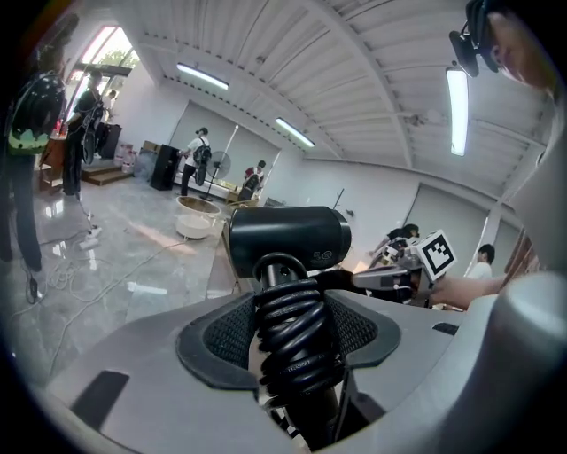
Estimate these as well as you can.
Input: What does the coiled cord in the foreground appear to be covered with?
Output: The coiled cord appears to be covered with black plastic or rubber.
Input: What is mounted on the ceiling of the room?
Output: Long, bright light fixtures are mounted on the ceiling.
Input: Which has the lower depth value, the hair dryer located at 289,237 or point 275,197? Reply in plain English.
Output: That's the hair dryer located at 289,237.
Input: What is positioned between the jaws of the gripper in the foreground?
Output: The gripper has a black object with a cylindrical top and a coiled cord between its jaws.
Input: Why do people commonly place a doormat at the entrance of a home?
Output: A doormat allows people to wipe dirt and moisture from their shoes before entering.
